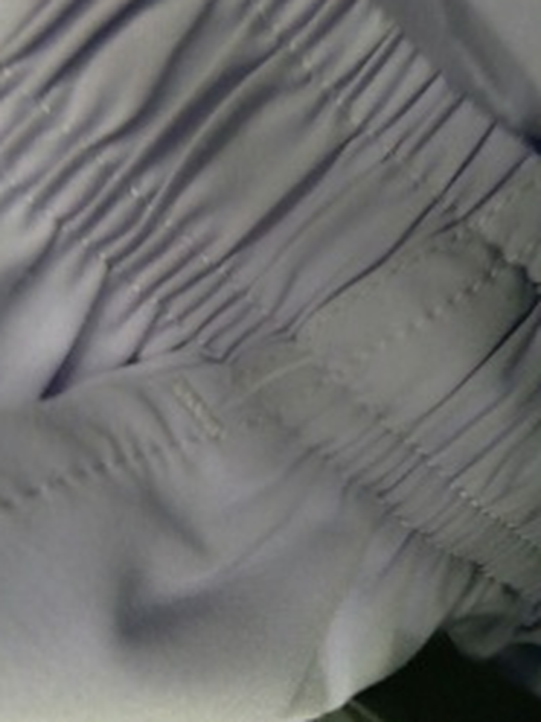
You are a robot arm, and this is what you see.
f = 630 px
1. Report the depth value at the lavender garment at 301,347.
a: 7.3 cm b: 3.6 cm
a
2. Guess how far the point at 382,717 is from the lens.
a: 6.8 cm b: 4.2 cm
a
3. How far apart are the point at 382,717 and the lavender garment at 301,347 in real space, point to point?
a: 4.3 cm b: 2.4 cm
a
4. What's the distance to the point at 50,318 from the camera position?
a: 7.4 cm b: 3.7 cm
a
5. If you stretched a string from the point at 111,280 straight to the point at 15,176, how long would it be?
1.5 cm
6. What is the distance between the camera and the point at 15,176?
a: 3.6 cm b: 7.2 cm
b
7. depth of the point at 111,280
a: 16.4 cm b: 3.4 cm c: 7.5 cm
c
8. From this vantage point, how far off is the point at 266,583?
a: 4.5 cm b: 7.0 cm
b
